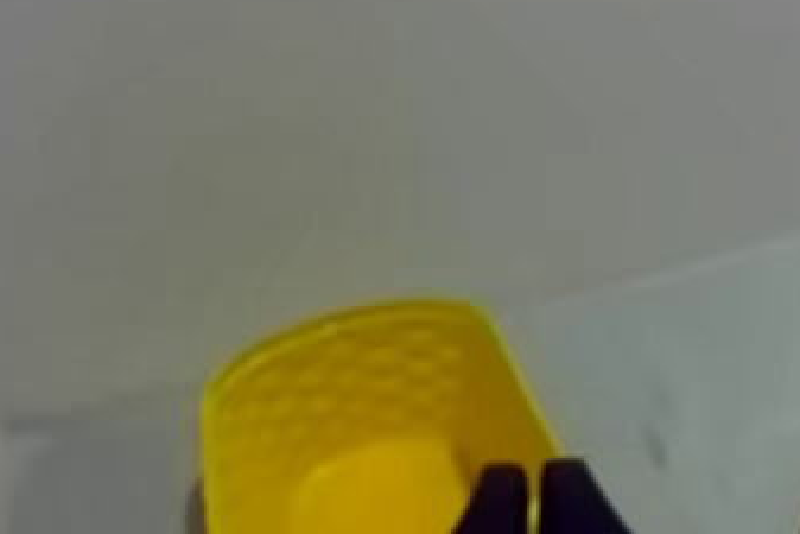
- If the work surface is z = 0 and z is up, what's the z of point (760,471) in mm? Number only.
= 0
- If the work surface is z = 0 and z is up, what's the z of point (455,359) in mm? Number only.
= 71
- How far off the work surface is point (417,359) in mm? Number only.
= 69
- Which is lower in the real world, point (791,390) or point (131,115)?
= point (791,390)
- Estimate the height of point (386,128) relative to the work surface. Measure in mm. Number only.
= 178
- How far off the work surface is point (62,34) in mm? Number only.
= 315
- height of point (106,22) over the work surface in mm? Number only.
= 314
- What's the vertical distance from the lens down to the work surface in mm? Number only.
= 456
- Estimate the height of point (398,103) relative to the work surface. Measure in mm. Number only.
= 195
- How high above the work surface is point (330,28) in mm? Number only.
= 264
